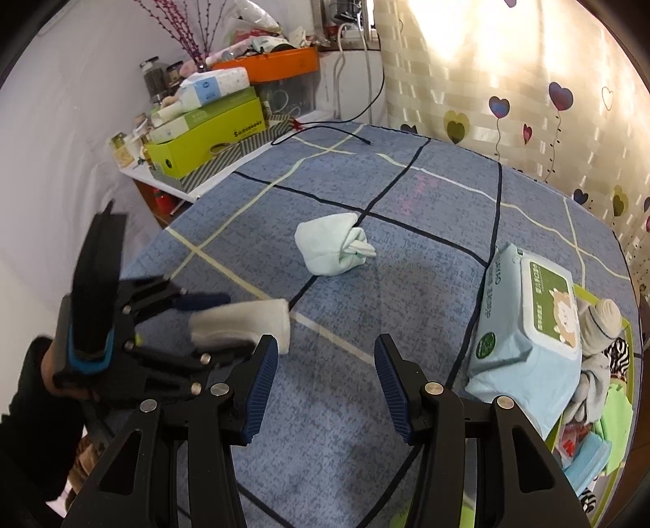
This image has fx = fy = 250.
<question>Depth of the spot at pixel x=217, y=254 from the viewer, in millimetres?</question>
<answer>Depth: 294 millimetres.</answer>
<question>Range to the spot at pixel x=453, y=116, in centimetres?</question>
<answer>It's 39.8 centimetres away.</answer>
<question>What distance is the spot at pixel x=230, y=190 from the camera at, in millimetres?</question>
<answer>380 millimetres.</answer>
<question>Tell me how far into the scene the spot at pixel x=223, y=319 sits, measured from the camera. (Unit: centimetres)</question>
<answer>Its depth is about 21.1 centimetres.</answer>
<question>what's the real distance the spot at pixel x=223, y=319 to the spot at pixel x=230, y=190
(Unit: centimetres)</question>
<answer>It comes to 25.7 centimetres.</answer>
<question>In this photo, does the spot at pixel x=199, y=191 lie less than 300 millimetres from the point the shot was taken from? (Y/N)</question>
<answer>N</answer>
